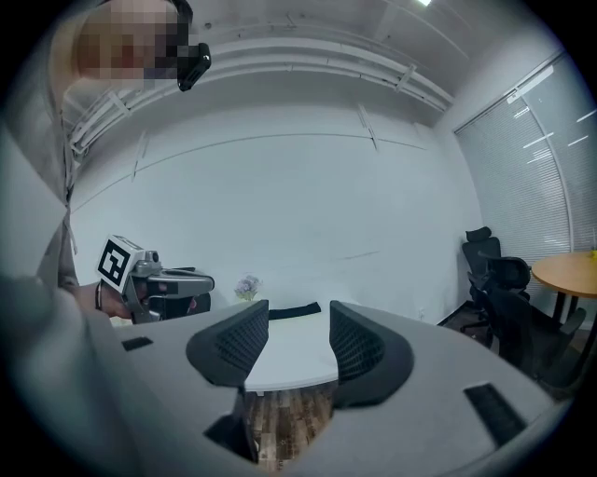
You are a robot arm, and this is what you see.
**Question:** The spot at <261, 143> — depth?
**Answer:** roughly 40.1 inches

**Question:** From the camera, how far is the spot at <248, 179>?
**Answer:** roughly 38.7 inches

**Question:** What is the depth value of the spot at <210, 275>?
**Answer:** roughly 35.3 inches

